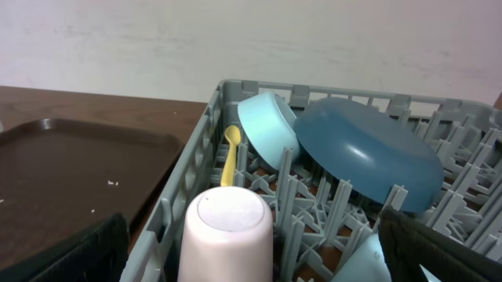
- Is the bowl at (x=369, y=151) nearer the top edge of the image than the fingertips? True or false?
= True
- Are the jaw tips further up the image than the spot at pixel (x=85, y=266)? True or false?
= True
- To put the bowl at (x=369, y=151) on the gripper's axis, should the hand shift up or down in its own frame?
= Down
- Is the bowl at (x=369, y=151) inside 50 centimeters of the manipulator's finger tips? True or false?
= True
